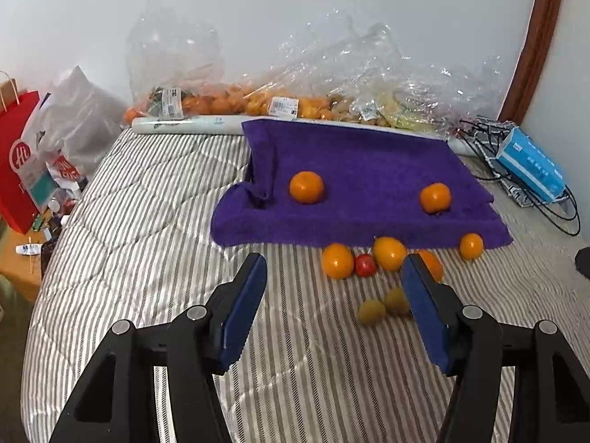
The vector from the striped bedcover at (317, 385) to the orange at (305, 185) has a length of 8.6 inches.
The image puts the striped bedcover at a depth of 7.2 inches.
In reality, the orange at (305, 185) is 1.6 inches wide.
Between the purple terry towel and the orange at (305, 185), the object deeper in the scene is the purple terry towel.
